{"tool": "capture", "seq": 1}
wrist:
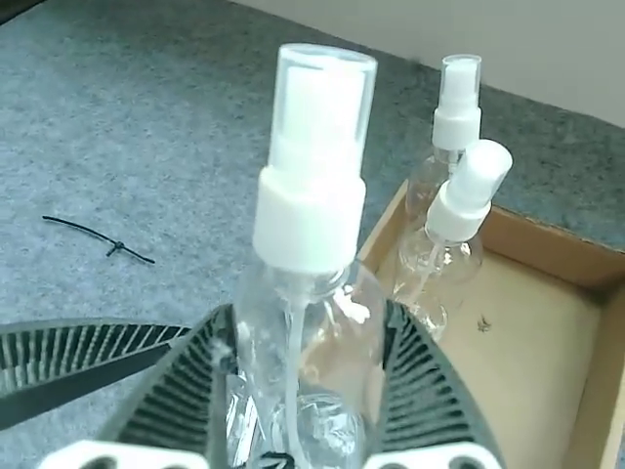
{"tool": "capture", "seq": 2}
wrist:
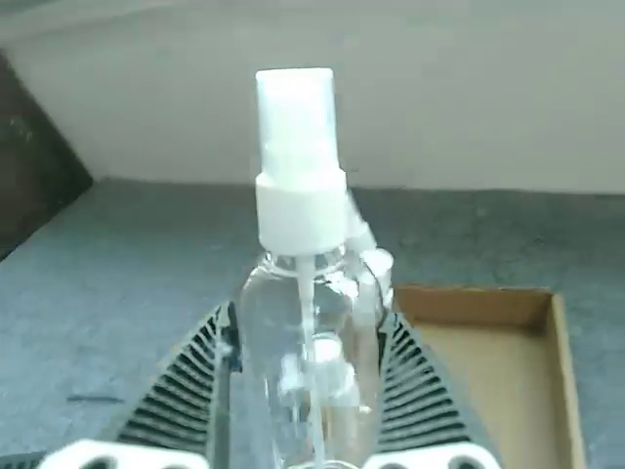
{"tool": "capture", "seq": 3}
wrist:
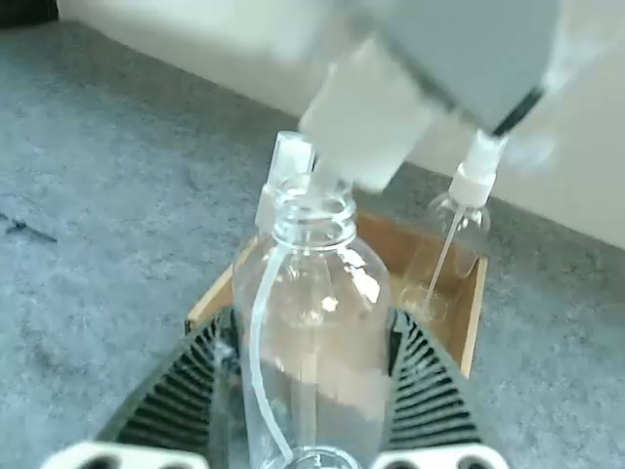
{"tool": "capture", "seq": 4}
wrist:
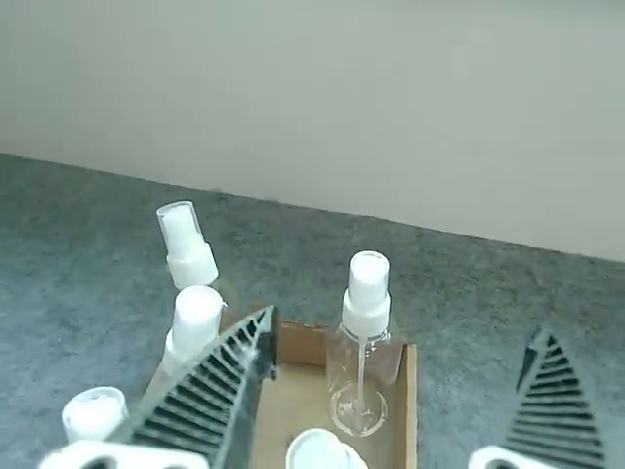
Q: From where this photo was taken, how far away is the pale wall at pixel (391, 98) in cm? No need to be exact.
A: 36 cm
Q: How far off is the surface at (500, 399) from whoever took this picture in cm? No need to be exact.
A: 29 cm
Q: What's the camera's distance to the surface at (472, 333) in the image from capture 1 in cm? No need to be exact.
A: 28 cm
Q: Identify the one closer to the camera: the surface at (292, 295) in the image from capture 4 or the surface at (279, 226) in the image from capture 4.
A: The surface at (292, 295) in the image from capture 4
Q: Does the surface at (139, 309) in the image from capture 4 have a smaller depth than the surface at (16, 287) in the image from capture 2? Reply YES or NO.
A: YES
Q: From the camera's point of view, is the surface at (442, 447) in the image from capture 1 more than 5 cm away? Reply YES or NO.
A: YES
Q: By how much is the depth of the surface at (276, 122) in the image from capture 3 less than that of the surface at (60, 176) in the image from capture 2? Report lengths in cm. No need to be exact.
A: 17 cm
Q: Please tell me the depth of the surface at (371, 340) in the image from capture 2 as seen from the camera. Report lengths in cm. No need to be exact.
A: 11 cm
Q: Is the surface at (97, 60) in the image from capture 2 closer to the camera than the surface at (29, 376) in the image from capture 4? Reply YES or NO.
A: NO
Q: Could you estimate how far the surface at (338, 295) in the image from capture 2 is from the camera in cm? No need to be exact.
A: 11 cm
